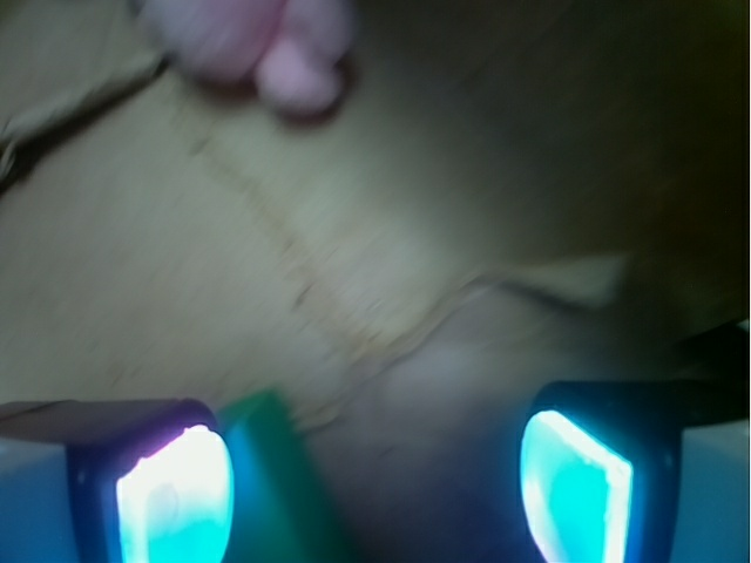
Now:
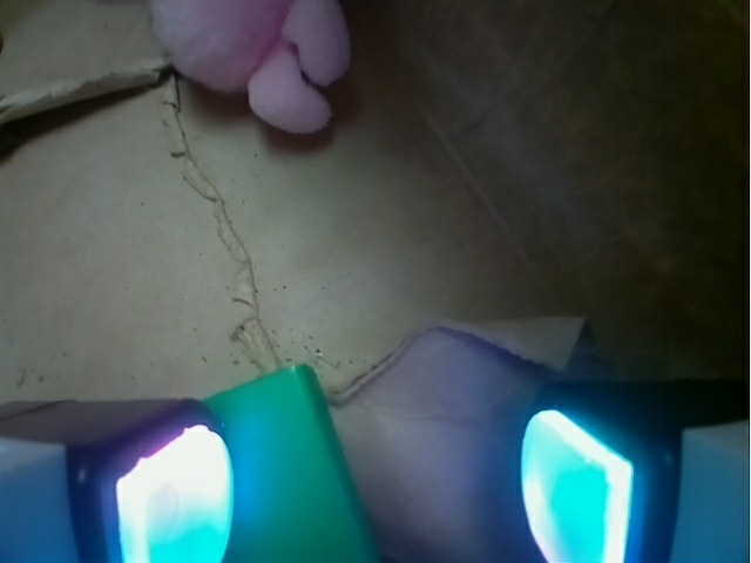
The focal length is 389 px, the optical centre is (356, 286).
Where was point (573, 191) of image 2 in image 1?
[572, 127]
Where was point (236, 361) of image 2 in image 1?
[307, 323]
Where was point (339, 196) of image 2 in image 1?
[362, 160]
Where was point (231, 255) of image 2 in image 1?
[277, 232]
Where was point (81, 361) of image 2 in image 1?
[165, 352]
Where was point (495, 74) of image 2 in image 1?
[491, 24]
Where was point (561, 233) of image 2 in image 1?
[564, 166]
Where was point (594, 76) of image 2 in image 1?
[585, 24]
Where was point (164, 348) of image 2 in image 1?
[239, 326]
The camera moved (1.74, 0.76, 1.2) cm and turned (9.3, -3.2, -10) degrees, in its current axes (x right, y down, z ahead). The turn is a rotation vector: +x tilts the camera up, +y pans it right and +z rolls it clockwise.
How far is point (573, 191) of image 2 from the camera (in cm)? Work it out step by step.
Same point in image 1: (572, 127)
Lens distortion: too large to triangulate
Depth by eye ≈ 9.0 cm
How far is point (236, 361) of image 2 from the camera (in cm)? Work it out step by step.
Same point in image 1: (307, 323)
Lens distortion: small
Corrected for the turn = (307, 323) rotated by (-9.3, 3.2, 10) degrees = (316, 380)
Parallax in x = 316 − 236 = 80 px
Pixels from centre = 316 − 356 = -40 px
Depth = (focal length × move right − pixels from centre × move ahead) ÷ parallax = (389 × 1.74 − (-40) × 1.2) ÷ 80 = (676.86 − (-48)) ÷ 80 = 724.86 ÷ 80 = 9.1 cm
